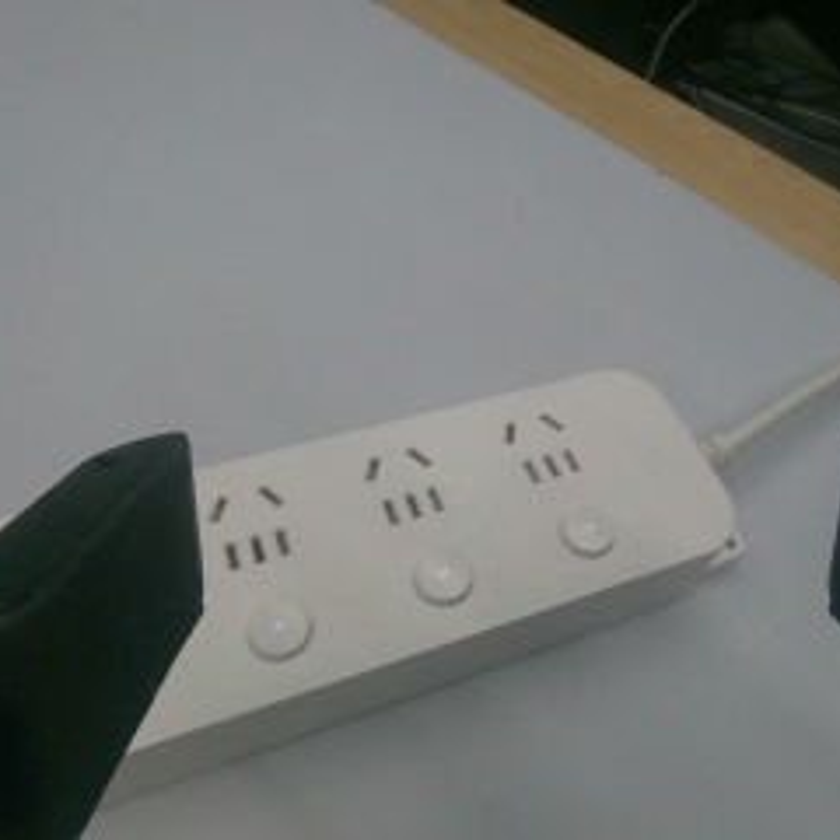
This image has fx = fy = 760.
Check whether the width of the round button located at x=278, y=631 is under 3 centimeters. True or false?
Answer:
True.
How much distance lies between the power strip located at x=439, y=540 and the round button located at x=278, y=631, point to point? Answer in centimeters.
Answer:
It comes to 4.6 centimeters.
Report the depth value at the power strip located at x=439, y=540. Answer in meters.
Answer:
0.198 meters.
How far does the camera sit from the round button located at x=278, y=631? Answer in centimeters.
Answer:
Roughly 17.8 centimeters from the viewpoint.
